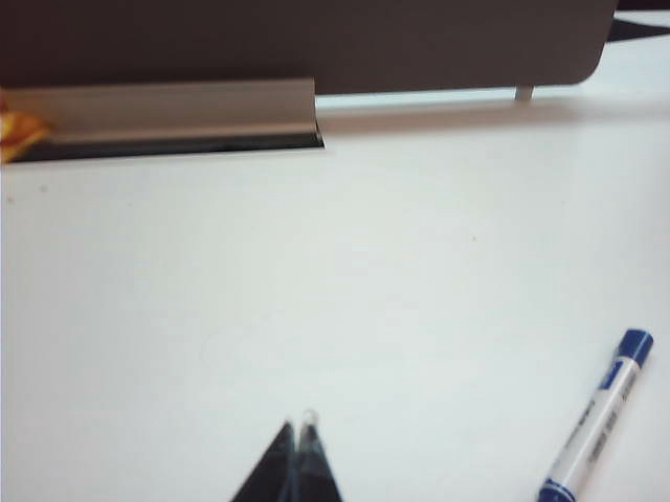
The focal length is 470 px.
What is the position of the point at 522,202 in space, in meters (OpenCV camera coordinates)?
(0.172, -0.048, 0.457)

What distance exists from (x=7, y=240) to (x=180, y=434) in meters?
0.268

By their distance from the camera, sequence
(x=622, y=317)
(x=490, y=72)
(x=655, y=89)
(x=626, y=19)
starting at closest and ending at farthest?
(x=622, y=317) < (x=490, y=72) < (x=655, y=89) < (x=626, y=19)

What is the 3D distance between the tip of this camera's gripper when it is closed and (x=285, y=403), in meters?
0.178

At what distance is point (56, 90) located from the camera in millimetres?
566

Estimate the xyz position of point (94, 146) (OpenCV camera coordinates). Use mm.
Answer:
(-291, -123, 559)

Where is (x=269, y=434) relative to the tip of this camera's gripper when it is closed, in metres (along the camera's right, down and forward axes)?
(-0.030, 0.058, 0.154)

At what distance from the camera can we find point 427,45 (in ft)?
2.060

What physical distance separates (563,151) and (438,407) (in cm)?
41.2

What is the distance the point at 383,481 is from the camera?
0.752ft

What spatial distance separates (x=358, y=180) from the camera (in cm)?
49.5

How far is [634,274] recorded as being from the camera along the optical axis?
36.5 centimetres

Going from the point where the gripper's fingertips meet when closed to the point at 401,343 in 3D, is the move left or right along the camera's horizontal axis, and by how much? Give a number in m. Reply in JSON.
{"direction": "right", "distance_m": 0.046}

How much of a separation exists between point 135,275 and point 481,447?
10.55 inches

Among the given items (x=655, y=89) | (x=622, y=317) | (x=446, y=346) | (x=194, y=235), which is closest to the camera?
(x=446, y=346)

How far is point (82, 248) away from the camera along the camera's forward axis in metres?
0.389

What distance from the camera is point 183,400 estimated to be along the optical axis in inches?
10.49

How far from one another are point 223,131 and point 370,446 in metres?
0.467

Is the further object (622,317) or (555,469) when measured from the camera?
(622,317)

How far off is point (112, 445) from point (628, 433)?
26.9 cm

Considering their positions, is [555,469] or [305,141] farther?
[305,141]

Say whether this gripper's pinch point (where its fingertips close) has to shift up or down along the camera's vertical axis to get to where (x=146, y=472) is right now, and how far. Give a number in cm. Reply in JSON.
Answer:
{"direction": "down", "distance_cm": 6.9}

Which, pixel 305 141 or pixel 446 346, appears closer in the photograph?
pixel 446 346

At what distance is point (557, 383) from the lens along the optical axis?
0.280m

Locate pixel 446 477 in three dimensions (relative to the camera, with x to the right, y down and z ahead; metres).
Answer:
(0.050, 0.109, 0.231)

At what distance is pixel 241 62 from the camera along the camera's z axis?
0.600m

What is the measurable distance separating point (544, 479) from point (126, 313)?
272 mm
